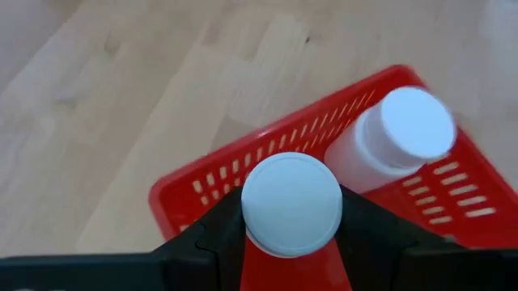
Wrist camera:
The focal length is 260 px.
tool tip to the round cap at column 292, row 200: 0.019 m
